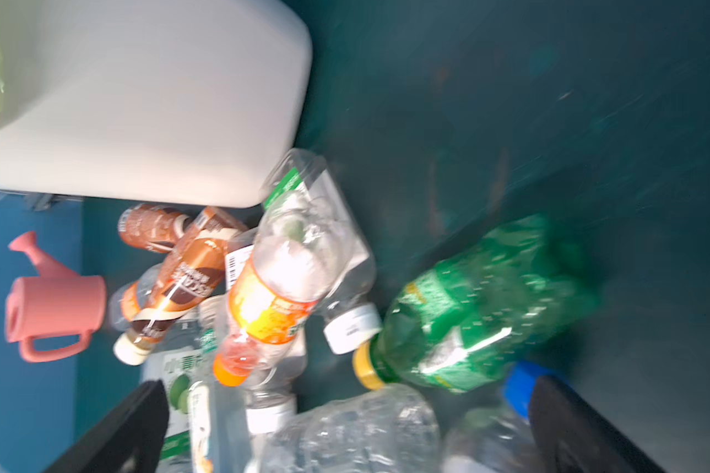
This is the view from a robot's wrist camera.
Would it be wrong to say the green bottle at pixel <503, 296> is in the right half of the picture?
Answer: No.
To bring the pink watering can at pixel <55, 303> to the middle of the view, should the image content be dragged left or right?
Answer: Right.
If a robot asked for the rightmost of the pink watering can at pixel <55, 303> and the white cap at pixel <352, 328> picked the pink watering can at pixel <55, 303>, did it make a mistake?
Answer: Yes.
If the camera may only move in a straight line, which of the pink watering can at pixel <55, 303> or the green bottle at pixel <503, 296> is the longer trip to bump?
Answer: The pink watering can.
Suppose a bug flipped the camera feed horizontally. Would the white cap at pixel <352, 328> then show up to the right or left of the green bottle at pixel <503, 296>?
Answer: Right.
